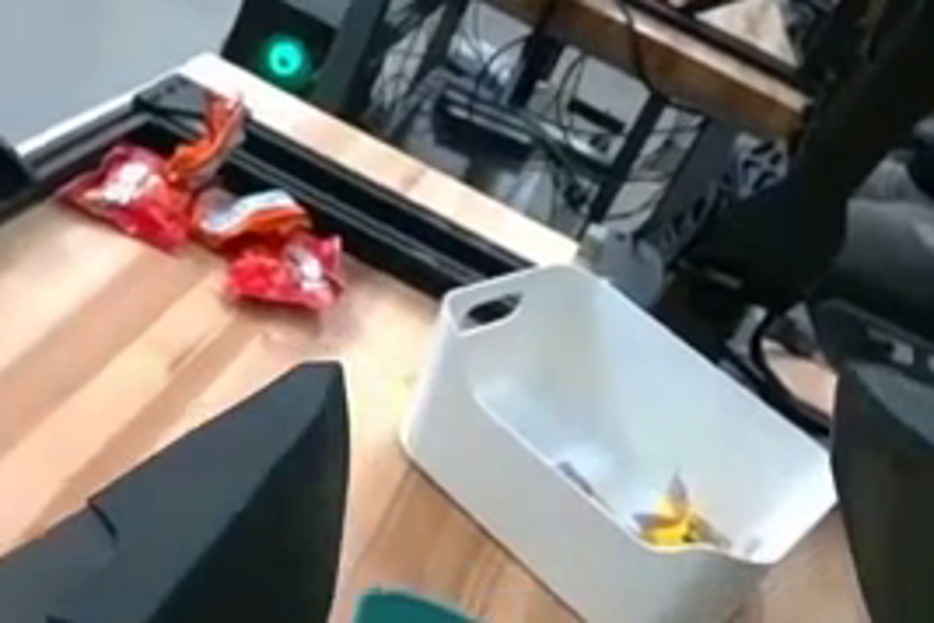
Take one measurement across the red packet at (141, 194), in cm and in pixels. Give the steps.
True size: about 6.2 cm
Opposite edges: (98, 171), (191, 221)
Apparent size = sqrt((191 - 98)^2 + (221 - 171)^2) = 106 px
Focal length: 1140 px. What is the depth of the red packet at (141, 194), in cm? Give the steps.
Depth = focal length * true size / apparent size = 1140 * 6.2 / 106 = 66.7 cm
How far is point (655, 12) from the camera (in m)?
1.77
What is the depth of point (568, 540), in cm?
51.0
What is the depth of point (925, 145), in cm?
183.0
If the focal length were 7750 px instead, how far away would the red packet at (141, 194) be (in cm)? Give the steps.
Depth = focal length * true size / apparent size = 7750 * 6.2 / 106 = 453.3 cm
